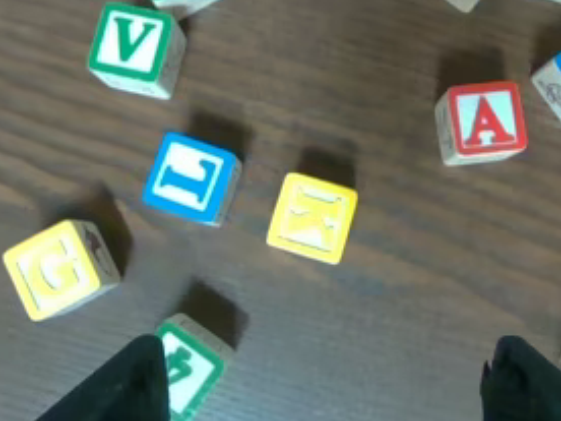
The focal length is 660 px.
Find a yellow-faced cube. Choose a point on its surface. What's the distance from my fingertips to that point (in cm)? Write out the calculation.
Where the fingertips would meet: pixel (315, 375), depth: about 9.5 cm
Yellow-faced cube: pixel (61, 269), depth: about 25.7 cm
Ahead = object depth - fingertip depth = 25.7 - 9.5 = 16.2 cm
Right of the fingertips: about -10.1 cm
Down from the fingertips: about 1.6 cm
Straight-line distance = sqrt(ahead^2 + right^2 + down^2) = sqrt(16.2^2 + (-10.1)^2 + 1.6^2) = 19.2 cm
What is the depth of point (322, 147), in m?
0.297
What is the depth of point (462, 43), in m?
0.306
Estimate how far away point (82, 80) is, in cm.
30.0
